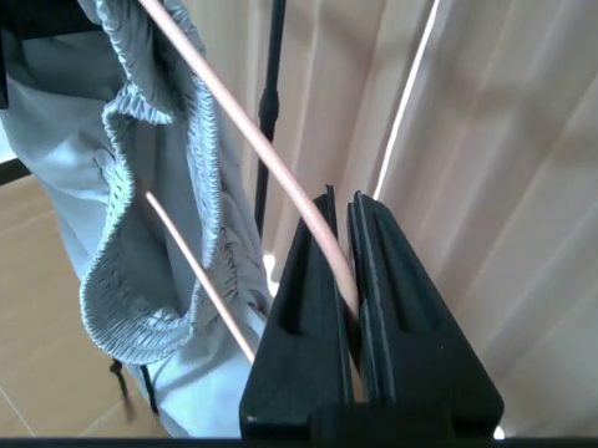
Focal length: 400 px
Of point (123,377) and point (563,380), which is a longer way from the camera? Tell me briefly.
I'd go with point (123,377).
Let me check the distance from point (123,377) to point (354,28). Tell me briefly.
About 1.072 meters.
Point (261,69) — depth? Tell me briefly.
0.977 meters, roughly.
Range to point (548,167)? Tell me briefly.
That's 0.691 meters.
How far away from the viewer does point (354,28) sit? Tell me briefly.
Depth: 0.781 meters.
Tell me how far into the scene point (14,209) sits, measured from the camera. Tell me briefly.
Roughly 1.554 meters from the viewpoint.
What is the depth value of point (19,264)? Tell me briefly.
Close to 1.386 meters.
